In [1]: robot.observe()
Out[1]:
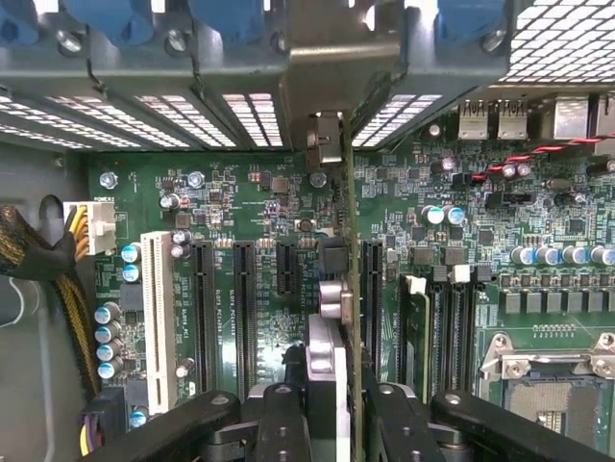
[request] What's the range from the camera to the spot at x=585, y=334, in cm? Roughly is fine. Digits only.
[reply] 19
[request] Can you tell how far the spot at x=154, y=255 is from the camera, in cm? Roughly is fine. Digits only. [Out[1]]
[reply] 17
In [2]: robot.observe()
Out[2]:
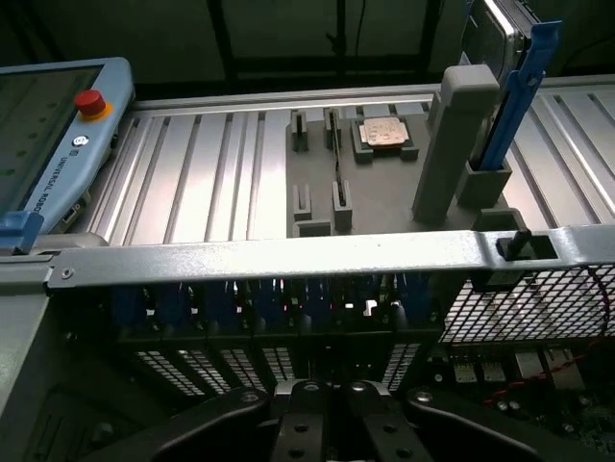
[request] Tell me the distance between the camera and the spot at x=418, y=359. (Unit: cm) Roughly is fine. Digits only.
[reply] 19
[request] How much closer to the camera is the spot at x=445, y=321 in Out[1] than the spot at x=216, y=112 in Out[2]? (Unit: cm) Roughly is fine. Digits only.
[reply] 29
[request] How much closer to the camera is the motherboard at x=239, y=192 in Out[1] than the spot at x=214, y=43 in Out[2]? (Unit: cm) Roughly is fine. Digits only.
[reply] 127
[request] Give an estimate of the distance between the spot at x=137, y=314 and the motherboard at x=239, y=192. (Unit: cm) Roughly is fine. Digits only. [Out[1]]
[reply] 8
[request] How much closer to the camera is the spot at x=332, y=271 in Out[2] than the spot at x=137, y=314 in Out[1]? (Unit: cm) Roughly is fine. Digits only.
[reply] 6
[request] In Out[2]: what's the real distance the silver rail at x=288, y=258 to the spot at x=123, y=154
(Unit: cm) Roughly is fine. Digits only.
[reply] 38
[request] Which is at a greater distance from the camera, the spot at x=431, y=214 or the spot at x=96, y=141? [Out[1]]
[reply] spot at x=431, y=214
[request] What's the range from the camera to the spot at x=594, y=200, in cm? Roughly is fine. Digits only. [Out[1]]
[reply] 19
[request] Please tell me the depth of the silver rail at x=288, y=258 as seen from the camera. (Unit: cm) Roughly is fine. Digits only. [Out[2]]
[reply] 14
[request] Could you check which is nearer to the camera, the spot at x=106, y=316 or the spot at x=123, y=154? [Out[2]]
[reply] spot at x=106, y=316
